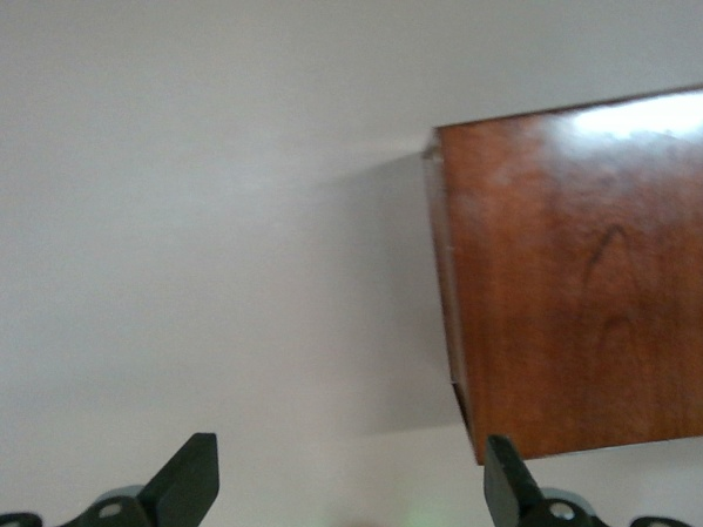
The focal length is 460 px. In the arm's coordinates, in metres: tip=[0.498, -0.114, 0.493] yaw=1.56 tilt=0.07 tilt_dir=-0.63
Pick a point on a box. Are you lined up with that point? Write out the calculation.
Box: pixel (587, 269)
Going straight down, the gripper lands at: (387, 278)
Gap right in the image: about 0.199 m
Gap up in the image: about 0.033 m
Image right, in the arm's axes = (cos(yaw), sin(yaw)) = (cos(1.56), sin(1.56)) = (0.011, 1.000)
Image up, in the arm's axes = (-sin(yaw), cos(yaw)) = (-1.000, 0.011)
Move = gap right * image right + gap up * image up = 0.199 * (0.011, 1.000) + 0.033 * (-1.000, 0.011) = (-0.031, 0.199) m
New position = tip + move = (0.498, -0.114) + (-0.031, 0.199) = (0.467, 0.085) m
Distance to move = sqrt((-0.031)^2 + 0.199^2) = 0.201 m
Lined up (within 0.02 m)? 0.201 >= 0.02, so no
